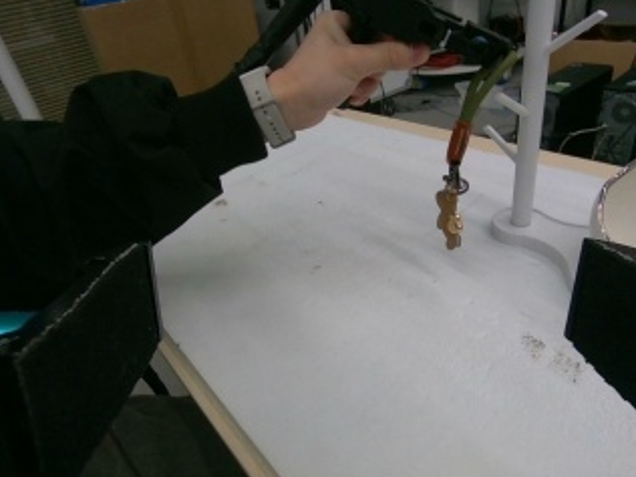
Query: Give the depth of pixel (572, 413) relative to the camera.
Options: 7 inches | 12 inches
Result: 12 inches
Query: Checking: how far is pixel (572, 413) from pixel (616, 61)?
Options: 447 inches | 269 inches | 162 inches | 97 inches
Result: 97 inches
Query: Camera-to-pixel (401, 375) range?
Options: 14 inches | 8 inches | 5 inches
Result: 14 inches
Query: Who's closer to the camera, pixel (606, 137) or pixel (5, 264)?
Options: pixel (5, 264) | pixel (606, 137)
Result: pixel (5, 264)
